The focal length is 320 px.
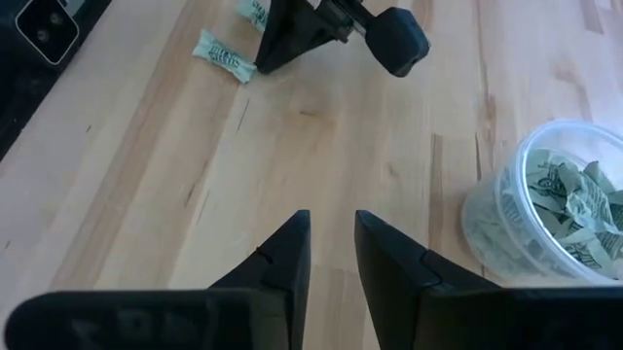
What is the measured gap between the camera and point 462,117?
0.984ft

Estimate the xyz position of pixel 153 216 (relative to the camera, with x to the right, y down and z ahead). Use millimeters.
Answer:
(-110, 30, 222)

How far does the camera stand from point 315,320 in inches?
8.27

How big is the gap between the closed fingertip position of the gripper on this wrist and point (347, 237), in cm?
13.1

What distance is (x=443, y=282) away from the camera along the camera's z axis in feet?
0.20

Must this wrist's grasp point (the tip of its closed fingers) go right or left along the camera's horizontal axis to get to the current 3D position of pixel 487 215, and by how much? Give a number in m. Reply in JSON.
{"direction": "right", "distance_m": 0.109}

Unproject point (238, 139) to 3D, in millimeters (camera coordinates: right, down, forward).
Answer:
(-58, -27, 255)

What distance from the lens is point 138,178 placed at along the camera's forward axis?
0.23m

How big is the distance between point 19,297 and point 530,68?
0.48 meters

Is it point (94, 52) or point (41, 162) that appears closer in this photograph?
point (41, 162)

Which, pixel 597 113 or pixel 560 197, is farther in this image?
pixel 597 113

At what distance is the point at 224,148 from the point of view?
0.822ft

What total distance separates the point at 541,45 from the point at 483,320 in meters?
0.43

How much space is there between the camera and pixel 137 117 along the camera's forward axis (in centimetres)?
25.0

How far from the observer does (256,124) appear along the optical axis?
0.26m

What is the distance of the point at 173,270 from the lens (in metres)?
0.21

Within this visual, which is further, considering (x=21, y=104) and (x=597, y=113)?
(x=597, y=113)

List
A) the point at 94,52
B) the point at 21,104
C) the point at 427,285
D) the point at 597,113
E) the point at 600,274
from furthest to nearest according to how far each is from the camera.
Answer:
1. the point at 597,113
2. the point at 94,52
3. the point at 21,104
4. the point at 600,274
5. the point at 427,285

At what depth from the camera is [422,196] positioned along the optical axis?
259 millimetres

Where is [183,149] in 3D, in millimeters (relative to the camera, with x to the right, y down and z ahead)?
(-98, -18, 245)

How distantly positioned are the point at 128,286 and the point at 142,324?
0.656 ft

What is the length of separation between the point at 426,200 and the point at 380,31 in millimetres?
135

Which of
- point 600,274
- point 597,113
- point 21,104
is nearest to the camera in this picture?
point 600,274

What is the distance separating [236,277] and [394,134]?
241 mm

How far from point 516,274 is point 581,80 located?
0.866 feet

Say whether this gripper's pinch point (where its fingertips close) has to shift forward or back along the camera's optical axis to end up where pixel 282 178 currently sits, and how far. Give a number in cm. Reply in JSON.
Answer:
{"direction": "forward", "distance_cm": 13.9}

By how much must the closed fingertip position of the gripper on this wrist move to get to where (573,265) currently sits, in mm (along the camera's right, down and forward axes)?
(128, 31, 57)
